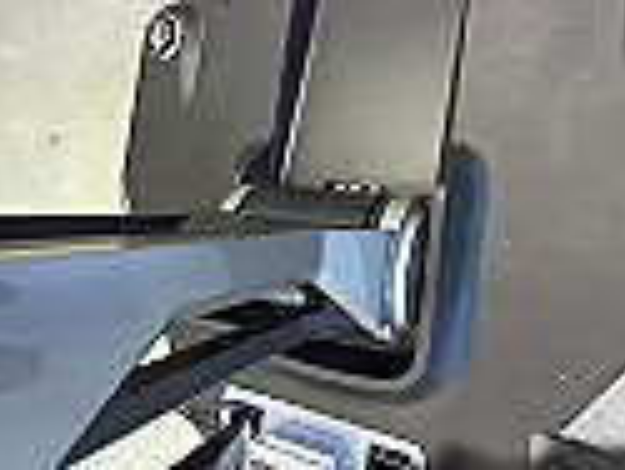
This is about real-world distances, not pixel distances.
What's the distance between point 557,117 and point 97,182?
They're about 91.3 cm apart.
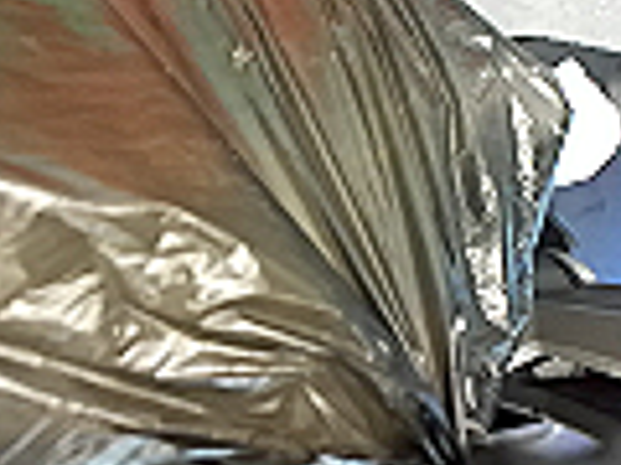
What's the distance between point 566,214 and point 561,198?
They're about 1.9 cm apart.
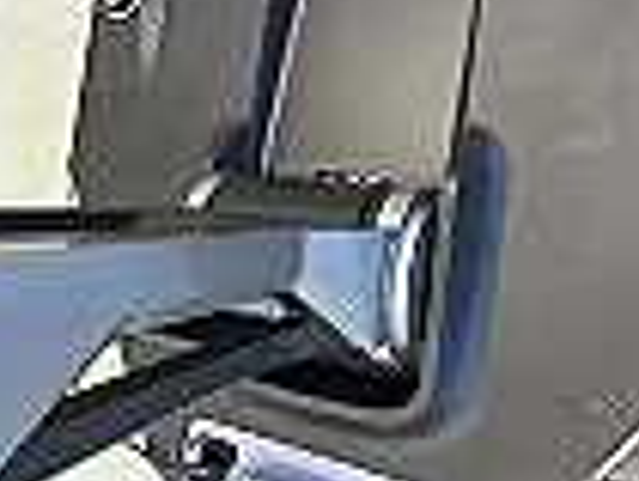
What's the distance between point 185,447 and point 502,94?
They're about 40.9 cm apart.
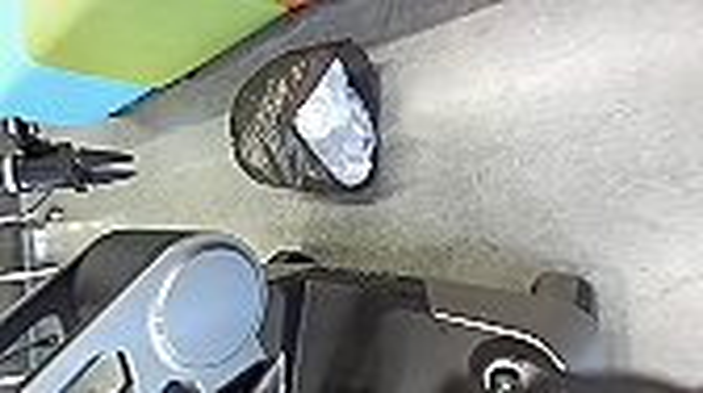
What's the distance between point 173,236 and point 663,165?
They're about 65.5 cm apart.
